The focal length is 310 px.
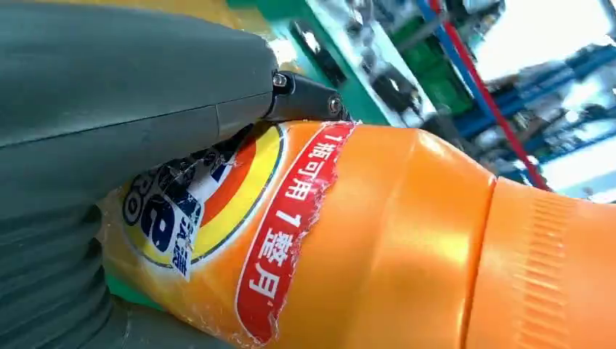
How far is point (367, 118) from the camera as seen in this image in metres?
0.72

